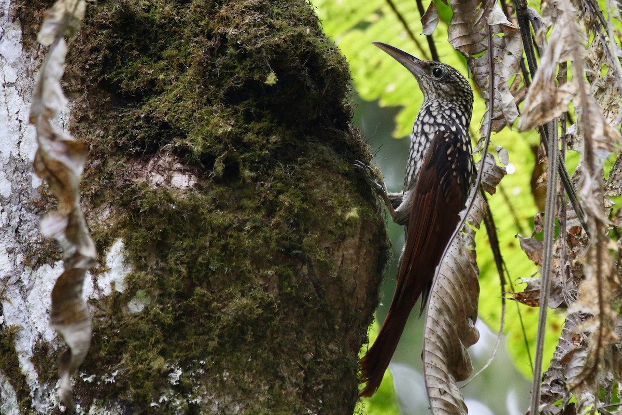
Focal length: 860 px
[INFO] more distant of the woodcreeper bird / point [45, 347]: woodcreeper bird
[INFO] camera-nearest of point [438, 52] and point [80, 107]: point [80, 107]
[INFO] depth of point [148, 78] (mm): 367
